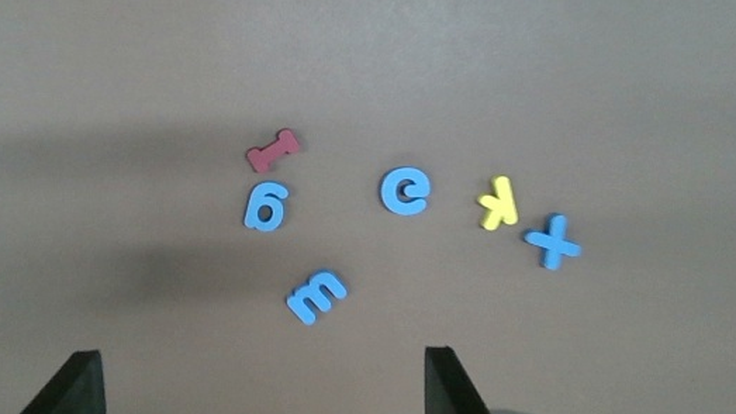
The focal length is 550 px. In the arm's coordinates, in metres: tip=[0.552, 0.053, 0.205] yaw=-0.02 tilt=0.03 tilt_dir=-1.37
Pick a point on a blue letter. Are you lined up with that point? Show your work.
Blue letter: pixel (403, 190)
Where the gripper would land: (279, 208)
Error right in the picture ≈ 0.081 m
Error up in the picture ≈ 0.010 m
Picture right, in the arm's axes = (cos(yaw), sin(yaw)) = (cos(-0.02), sin(-0.02)) = (1.000, -0.020)
Picture up, in the arm's axes = (-sin(yaw), cos(yaw)) = (0.020, 1.000)
Move = error right × picture right + error up × picture up = 0.081 × (1.000, -0.020) + 0.010 × (0.020, 1.000) = (0.081, 0.008) m
New position = tip + move = (0.552, 0.053) + (0.081, 0.008) = (0.633, 0.061) m
Distance to move = √(0.081² + 0.008²) = 0.081 m
Lined up (within 0.02 m)? 0.081 ≥ 0.02, so no
